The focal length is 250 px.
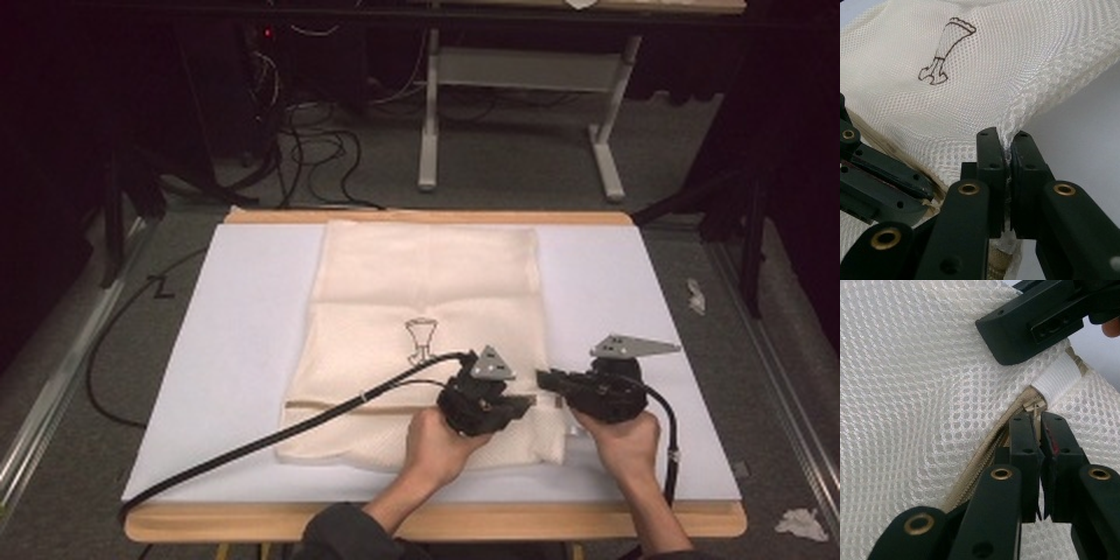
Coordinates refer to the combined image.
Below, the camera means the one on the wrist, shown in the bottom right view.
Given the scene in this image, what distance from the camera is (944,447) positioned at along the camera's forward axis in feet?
0.43

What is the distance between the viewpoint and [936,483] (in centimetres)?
13.0

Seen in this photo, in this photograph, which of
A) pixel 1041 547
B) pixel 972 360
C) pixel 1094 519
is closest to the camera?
pixel 1094 519

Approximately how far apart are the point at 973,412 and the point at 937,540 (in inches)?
3.59

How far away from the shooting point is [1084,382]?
0.14m

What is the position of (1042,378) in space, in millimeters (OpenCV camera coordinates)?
(34, -23, 136)

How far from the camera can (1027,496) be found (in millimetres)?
76

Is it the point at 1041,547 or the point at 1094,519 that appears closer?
the point at 1094,519

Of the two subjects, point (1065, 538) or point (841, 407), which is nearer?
point (1065, 538)

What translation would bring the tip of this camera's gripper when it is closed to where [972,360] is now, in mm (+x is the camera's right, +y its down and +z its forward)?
(-27, -41, 35)

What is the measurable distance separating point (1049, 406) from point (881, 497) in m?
0.10

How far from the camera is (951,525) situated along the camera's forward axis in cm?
6.3

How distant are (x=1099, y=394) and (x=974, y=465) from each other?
7.8 centimetres

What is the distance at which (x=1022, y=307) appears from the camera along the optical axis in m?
0.11

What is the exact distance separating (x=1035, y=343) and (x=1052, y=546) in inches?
3.59

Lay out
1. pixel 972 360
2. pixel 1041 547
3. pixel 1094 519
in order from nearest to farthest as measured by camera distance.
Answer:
pixel 1094 519, pixel 1041 547, pixel 972 360

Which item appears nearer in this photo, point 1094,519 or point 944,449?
point 1094,519

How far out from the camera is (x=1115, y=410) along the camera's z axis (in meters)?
0.13

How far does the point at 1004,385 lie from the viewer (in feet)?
0.46

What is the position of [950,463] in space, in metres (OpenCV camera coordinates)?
(-0.014, 0.022, 0.130)

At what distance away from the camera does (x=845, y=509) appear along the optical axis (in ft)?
0.47

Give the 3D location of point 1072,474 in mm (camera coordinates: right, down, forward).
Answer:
(27, 16, 72)

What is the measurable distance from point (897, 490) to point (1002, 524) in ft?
0.32

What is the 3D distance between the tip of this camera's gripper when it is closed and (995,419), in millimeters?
26

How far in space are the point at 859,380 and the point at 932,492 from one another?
0.286 feet

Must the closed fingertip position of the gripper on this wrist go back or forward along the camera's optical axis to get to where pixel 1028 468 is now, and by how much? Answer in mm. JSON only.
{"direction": "back", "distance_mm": 36}

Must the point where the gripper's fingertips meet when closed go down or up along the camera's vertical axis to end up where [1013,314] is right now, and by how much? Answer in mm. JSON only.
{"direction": "up", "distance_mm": 54}
